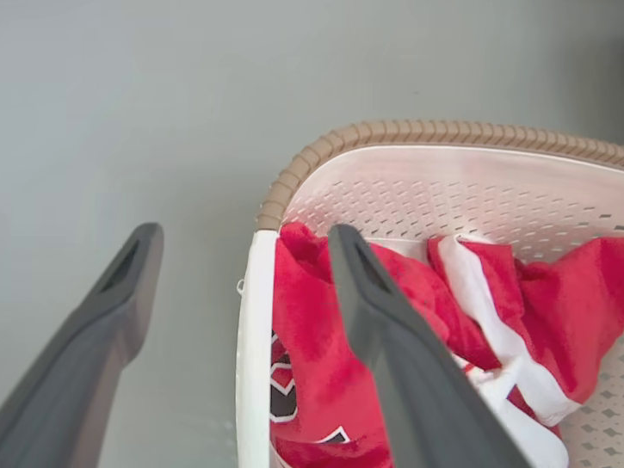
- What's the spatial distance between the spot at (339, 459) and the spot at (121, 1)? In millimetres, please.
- It's about 344 mm.
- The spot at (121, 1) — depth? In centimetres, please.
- Approximately 29.8 cm.
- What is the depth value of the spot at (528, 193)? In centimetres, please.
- About 26.0 cm from the camera.
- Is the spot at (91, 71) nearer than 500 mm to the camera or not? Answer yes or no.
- Yes
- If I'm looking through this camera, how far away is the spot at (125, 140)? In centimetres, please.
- Depth: 27.8 cm.
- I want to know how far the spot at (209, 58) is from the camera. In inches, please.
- Estimated at 12.1 in.
